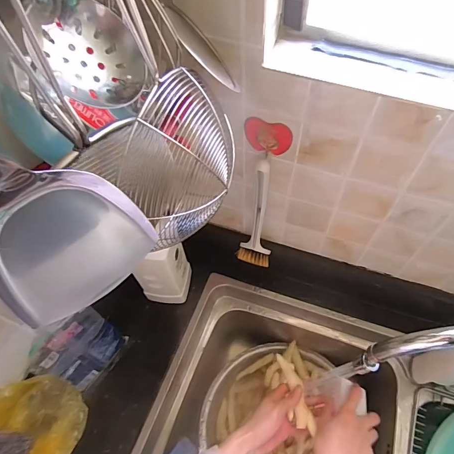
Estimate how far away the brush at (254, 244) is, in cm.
53.0
